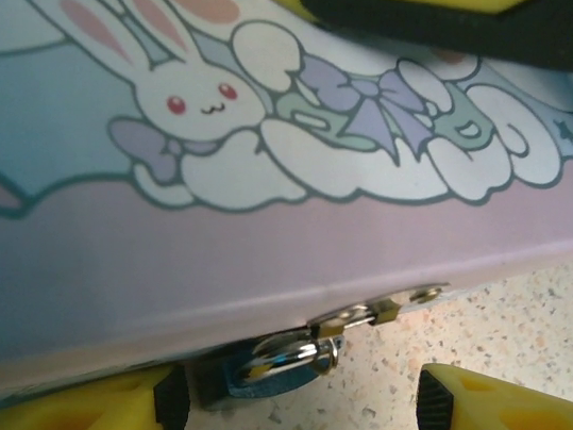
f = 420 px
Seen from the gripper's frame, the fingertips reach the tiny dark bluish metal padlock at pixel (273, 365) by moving 0.5 centimetres left, 1.2 centimetres up and 0.6 centimetres back.
